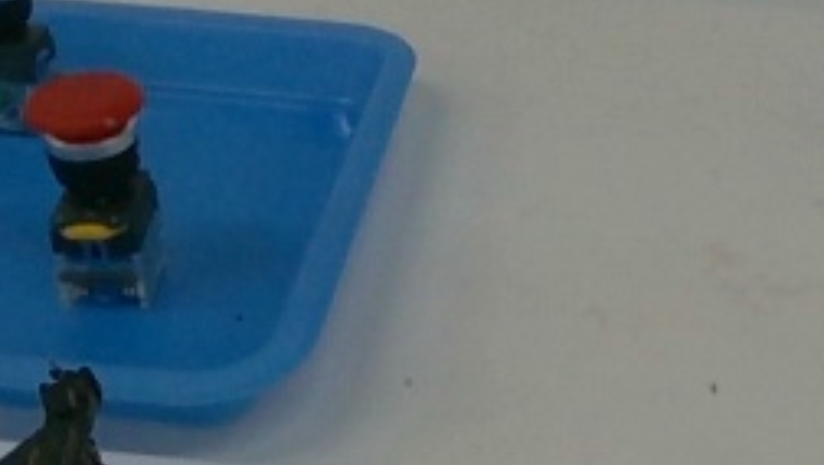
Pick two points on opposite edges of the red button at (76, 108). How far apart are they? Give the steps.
Actual span ≈ 3.7 cm
Edge pixels: (27, 108), (142, 108)
Apparent span = 142 - 27 = 115 px
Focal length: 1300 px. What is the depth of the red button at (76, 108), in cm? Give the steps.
Depth = focal length * actual span / apparent span = 1300 * 3.7 / 115 = 41.8 cm
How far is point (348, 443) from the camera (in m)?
0.413
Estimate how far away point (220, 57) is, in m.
0.591
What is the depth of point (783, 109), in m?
0.627
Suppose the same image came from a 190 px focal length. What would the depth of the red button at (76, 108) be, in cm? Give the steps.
Depth = focal length * actual span / apparent span = 190 * 3.7 / 115 = 6.1 cm
